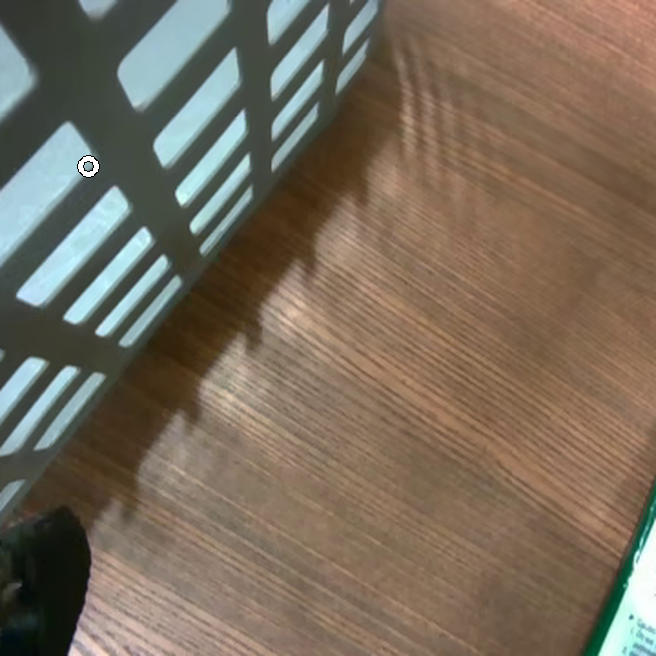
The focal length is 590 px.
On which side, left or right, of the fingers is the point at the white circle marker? left
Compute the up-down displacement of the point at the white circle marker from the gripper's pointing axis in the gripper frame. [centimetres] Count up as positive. 5.3
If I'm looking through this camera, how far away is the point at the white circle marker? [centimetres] 10.1
